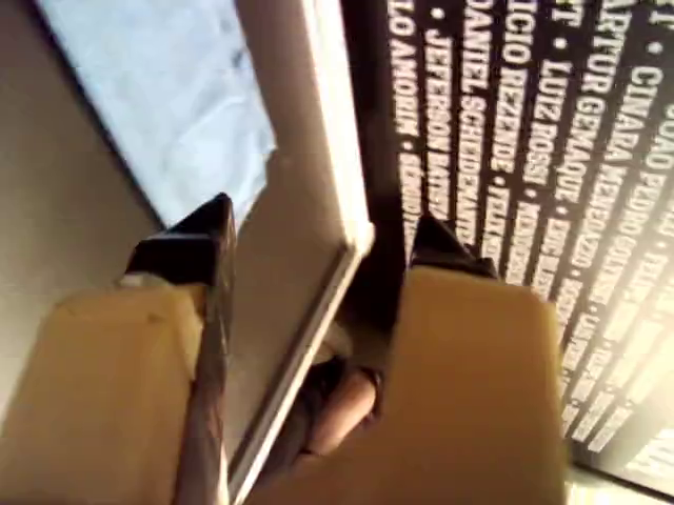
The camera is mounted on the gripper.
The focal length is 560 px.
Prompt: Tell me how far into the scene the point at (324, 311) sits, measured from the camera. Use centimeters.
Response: about 82.5 cm

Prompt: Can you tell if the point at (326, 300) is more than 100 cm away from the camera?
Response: nope

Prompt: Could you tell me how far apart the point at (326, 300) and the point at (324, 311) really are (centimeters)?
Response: about 1.8 cm

